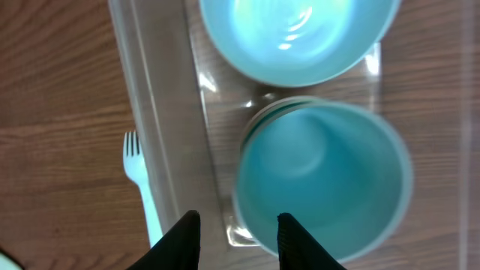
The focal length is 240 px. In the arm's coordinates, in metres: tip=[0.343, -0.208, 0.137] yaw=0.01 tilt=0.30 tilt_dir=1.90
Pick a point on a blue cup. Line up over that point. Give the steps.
Blue cup: pixel (325, 171)
Going straight down, the gripper lands at: (254, 145)
Offset right in the image: about 0.052 m
Offset up in the image: about -0.003 m
Image right, in the arm's axes = (cos(yaw), sin(yaw)) = (cos(0.01), sin(0.01)) = (1.000, 0.010)
Image up, in the arm's axes = (-sin(yaw), cos(yaw)) = (-0.010, 1.000)
Move = offset right * image right + offset up * image up = 0.052 * (1.000, 0.010) + (-0.003) * (-0.010, 1.000) = (0.052, -0.002) m
Goal = tip + move = (0.343, -0.208) + (0.052, -0.002) = (0.395, -0.210) m
Length of the move = sqrt(0.052^2 + (-0.002)^2) = 0.052 m
Lined up before the move (within 0.02 m)? 0.052 >= 0.02, so no
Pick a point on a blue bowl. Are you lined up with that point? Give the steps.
Blue bowl: pixel (294, 41)
Going straight down, the gripper lands at: (254, 145)
Offset right in the image: about 0.032 m
Offset up in the image: about 0.091 m
Image right, in the arm's axes = (cos(yaw), sin(yaw)) = (cos(0.01), sin(0.01)) = (1.000, 0.010)
Image up, in the arm's axes = (-sin(yaw), cos(yaw)) = (-0.010, 1.000)
Move = offset right * image right + offset up * image up = 0.032 * (1.000, 0.010) + 0.091 * (-0.010, 1.000) = (0.031, 0.091) m
Goal = tip + move = (0.343, -0.208) + (0.031, 0.091) = (0.374, -0.117) m
Length of the move = sqrt(0.031^2 + 0.091^2) = 0.096 m
Lined up (within 0.02 m)? 0.096 >= 0.02, so no
